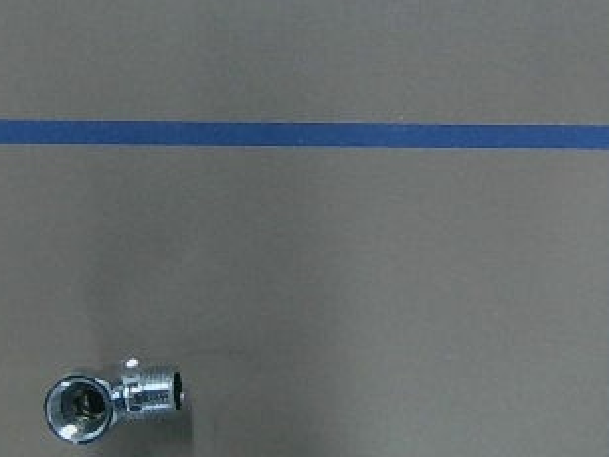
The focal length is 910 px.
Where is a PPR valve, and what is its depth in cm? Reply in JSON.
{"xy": [87, 402], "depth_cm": 33.9}
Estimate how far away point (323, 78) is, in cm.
38.0
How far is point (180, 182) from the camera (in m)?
0.379
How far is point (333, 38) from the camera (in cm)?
38.0
